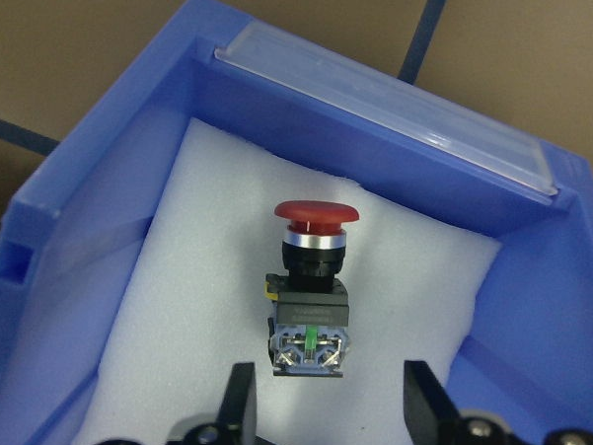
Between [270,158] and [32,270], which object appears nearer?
[32,270]

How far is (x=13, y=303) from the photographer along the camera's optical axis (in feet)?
0.391

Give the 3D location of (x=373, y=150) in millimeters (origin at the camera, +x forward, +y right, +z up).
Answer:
(206, 35, 32)

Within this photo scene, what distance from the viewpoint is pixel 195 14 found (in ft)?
0.626

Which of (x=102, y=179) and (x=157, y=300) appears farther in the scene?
(x=157, y=300)

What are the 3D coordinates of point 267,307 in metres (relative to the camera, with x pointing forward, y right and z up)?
(0.237, -0.015, -0.044)

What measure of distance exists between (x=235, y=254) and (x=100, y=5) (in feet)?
0.495

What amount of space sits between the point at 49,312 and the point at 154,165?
7.7cm

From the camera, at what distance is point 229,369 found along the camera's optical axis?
9.37 inches

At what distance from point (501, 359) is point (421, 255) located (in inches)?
2.42

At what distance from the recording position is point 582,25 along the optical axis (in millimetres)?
264

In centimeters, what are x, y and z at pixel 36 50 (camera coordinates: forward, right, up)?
(24.2, -13.8, 9.1)

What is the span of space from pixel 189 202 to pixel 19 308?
113 mm

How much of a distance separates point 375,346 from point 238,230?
95 mm

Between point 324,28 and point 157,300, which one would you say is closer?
point 157,300

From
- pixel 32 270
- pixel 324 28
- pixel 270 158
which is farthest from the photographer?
pixel 324 28

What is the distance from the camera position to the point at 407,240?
239 mm

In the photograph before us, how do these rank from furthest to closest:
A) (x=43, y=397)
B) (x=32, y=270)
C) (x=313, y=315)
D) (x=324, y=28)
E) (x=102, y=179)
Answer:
(x=324, y=28) > (x=313, y=315) > (x=43, y=397) > (x=102, y=179) > (x=32, y=270)

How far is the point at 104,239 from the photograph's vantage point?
167mm

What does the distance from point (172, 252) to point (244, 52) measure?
102 millimetres

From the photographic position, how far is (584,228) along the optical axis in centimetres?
19.3

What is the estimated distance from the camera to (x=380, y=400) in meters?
0.245

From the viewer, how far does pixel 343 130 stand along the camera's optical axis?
20.0 centimetres
